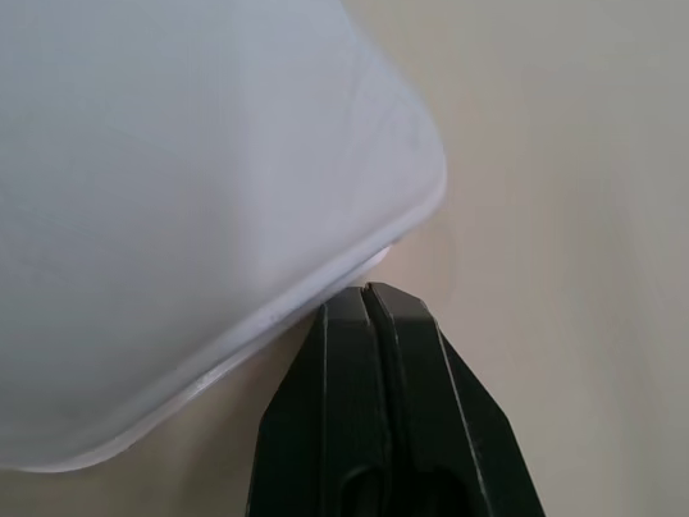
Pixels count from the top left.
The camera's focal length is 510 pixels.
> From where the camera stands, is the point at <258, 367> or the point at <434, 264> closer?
Of the point at <434, 264> and the point at <258, 367>, the one nearer the lens is the point at <258, 367>.
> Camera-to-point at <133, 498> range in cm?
From the viewpoint of this photo, the point at <133, 498> is 7.3 cm away.
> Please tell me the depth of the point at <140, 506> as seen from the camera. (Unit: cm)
Relative to the camera, the point at <140, 506> sits at a depth of 7.4 cm.
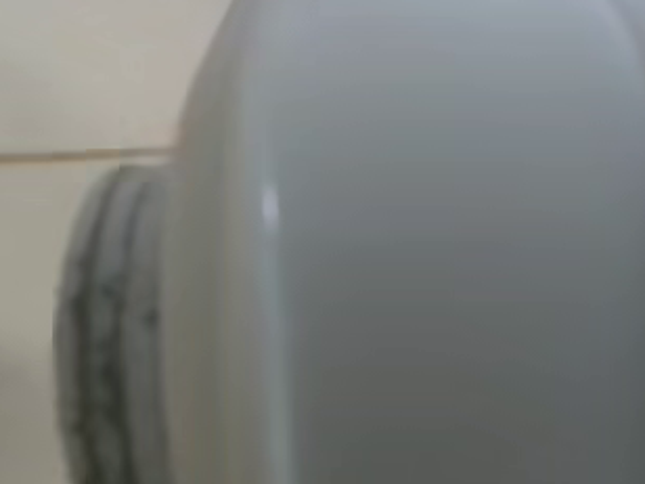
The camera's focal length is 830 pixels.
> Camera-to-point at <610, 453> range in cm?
From the viewpoint of this photo, the point at <610, 453> is 6.5 cm away.
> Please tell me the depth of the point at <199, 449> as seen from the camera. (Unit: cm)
Relative to the camera, the point at <199, 449> sits at a depth of 6.9 cm.
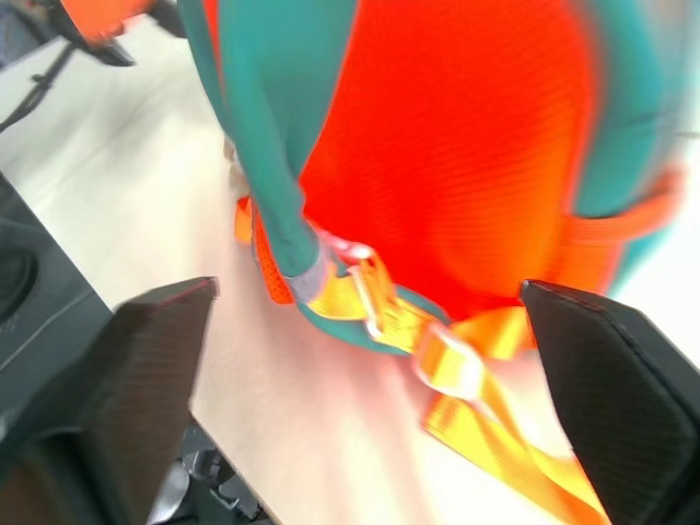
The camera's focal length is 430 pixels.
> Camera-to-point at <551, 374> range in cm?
From the viewpoint of this photo, the point at <551, 374> is 9.1 cm away.
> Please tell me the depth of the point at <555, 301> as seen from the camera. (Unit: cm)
Relative to the camera, the point at <555, 301> sits at a depth of 8.7 cm.
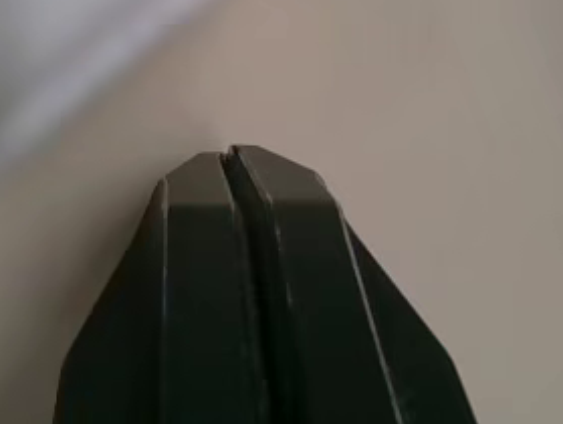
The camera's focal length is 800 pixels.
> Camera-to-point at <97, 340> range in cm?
From the viewpoint of this photo, the point at <97, 340> is 6.5 cm away.
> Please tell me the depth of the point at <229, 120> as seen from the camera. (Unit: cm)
Relative to the camera, the point at <229, 120> sits at a depth of 9.7 cm.
